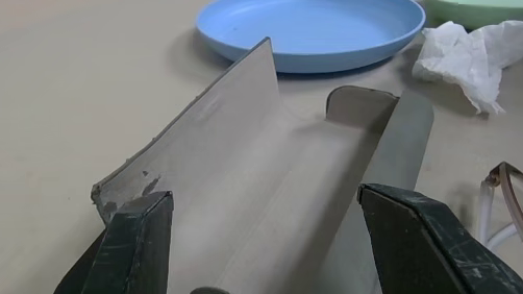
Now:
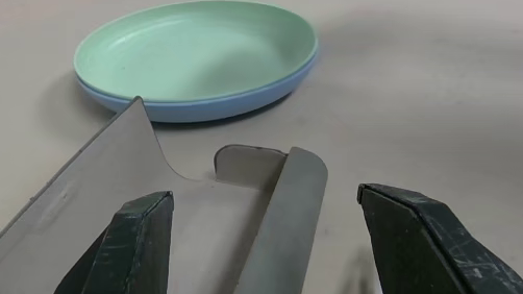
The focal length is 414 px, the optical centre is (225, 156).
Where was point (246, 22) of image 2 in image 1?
out of view
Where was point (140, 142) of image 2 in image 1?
[266, 75]
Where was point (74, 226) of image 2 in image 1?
[218, 131]
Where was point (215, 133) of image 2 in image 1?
[322, 85]
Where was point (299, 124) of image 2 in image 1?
[404, 82]
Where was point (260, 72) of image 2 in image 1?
[366, 35]
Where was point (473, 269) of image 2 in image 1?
on the gripper
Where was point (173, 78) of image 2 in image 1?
[282, 37]
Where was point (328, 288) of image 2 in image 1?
hidden
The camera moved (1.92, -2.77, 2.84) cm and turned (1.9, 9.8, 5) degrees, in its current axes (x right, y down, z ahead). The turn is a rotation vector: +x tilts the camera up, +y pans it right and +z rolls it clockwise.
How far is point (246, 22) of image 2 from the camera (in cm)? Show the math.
Same point in image 1: out of view, so can't triangulate
Estimated depth ~ 37.1 cm
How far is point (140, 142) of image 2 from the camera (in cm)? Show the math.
Same point in image 1: (266, 75)
Lens distortion: small
Corrected for the turn = (266, 75) rotated by (-1.9, -9.8, -5) degrees = (188, 89)
Disparity in y = 89 - 142 = -53 px
Pixels from centre = 89 - 156 = -67 px
Depth = (focal length * move down - pixels from centre * move ahead) / disparity = (414 * (-2.77) - (-67) * 2.84) / (-53) = (-1146.78 - (-190.28)) / (-53) = -956.5 / (-53) = 18.0 cm
